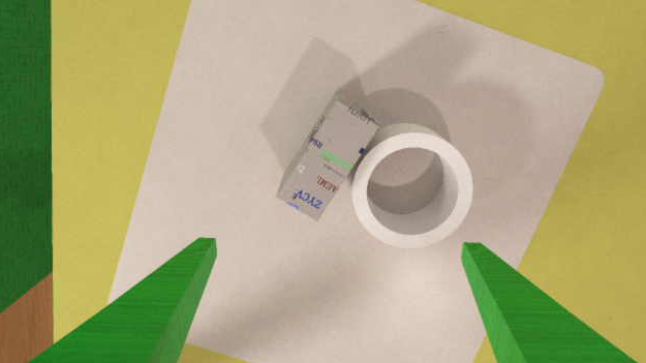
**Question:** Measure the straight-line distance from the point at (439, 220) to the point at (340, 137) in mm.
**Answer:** Around 120 mm.

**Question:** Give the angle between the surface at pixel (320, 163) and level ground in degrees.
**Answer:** Around 0 deg.

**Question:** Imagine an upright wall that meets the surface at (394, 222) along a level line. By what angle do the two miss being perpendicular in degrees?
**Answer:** Around 90 deg.

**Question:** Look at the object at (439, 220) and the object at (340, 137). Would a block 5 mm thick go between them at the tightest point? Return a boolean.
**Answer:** True

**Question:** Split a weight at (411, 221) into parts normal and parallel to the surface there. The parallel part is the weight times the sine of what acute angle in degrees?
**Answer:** Around 90 deg.

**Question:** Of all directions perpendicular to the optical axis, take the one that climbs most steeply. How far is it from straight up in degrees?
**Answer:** Around 73 deg.

